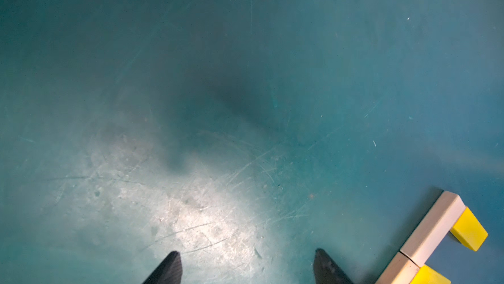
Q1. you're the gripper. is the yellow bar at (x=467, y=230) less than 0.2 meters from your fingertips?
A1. nope

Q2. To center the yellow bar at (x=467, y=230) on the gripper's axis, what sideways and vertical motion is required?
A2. 0.278 meters right; 0.125 meters down

